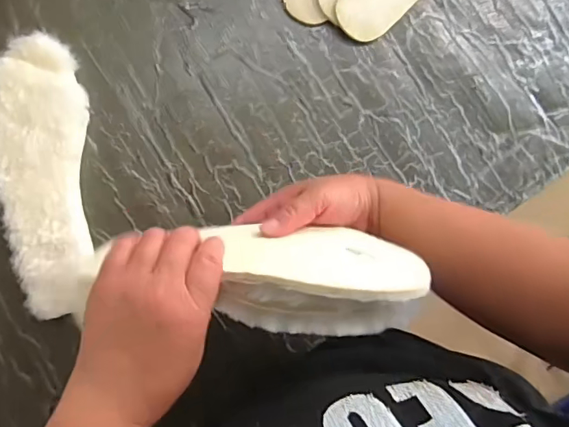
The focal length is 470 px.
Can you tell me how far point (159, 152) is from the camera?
1.594 feet

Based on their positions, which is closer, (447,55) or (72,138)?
(72,138)

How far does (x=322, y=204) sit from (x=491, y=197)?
23.8cm

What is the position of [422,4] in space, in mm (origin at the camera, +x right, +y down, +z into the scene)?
(155, -235, 516)

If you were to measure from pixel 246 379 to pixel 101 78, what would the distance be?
345mm

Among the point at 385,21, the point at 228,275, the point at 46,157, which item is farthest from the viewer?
the point at 385,21

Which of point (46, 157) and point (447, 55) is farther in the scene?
point (447, 55)

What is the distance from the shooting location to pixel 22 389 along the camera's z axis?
46.6cm

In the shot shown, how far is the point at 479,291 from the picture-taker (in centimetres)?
37.2

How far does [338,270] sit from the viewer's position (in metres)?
0.337

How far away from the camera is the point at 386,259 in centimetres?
35.9

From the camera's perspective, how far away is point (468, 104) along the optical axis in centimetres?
52.0

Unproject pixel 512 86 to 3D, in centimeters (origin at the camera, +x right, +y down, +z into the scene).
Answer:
(25.1, -14.2, 52.6)

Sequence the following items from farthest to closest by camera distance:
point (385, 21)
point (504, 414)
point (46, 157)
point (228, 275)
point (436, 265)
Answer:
point (385, 21) > point (46, 157) > point (436, 265) > point (228, 275) > point (504, 414)

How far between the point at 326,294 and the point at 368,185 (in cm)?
11.6

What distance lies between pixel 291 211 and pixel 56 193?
0.241 metres

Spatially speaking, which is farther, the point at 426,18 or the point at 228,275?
the point at 426,18

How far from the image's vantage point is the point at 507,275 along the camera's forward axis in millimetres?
357

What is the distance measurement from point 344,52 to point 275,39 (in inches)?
3.06

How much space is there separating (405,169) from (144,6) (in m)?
0.334

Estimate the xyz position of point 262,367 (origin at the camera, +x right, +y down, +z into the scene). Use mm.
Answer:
(-23, 152, 493)

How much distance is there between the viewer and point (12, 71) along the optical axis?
441 millimetres

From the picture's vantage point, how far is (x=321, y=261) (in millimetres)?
344
